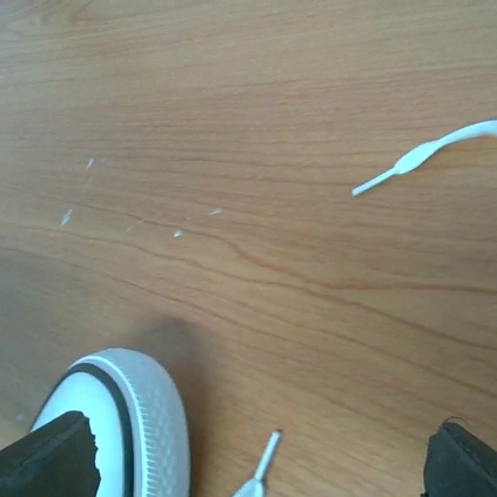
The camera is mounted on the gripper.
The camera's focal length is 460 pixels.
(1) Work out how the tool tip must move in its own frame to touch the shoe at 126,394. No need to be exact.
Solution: 5 centimetres left / 4 centimetres down / 6 centimetres forward
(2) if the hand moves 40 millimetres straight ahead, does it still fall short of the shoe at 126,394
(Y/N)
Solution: Y
